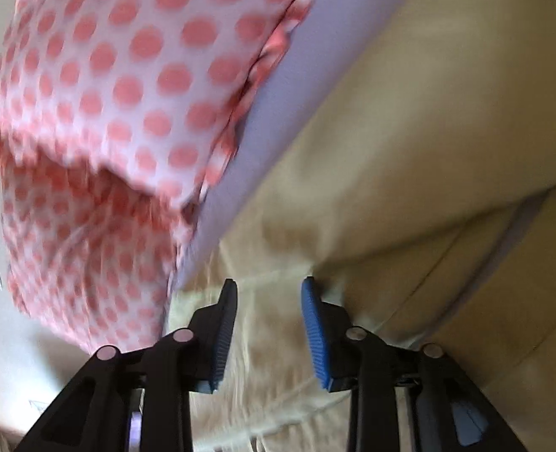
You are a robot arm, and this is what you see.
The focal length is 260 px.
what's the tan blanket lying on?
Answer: it's lying on a lilac sheet.
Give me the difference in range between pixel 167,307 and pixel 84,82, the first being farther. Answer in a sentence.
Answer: Measured from the camera, pixel 167,307 sits behind pixel 84,82 by 188 mm.
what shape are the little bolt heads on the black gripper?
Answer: they're round.
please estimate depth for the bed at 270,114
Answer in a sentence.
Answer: From where the picture was taken, the bed at 270,114 is about 178 mm away.
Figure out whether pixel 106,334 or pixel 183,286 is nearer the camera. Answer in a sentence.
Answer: Of pixel 183,286 and pixel 106,334, the shallower in depth is pixel 183,286.
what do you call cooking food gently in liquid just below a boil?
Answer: simmering
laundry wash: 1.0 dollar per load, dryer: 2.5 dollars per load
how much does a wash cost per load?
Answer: 1.0 dollar
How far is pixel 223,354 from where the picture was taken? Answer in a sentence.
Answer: The range from the camera to pixel 223,354 is 85 mm.
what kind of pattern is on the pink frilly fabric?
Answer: it has red polka dots.
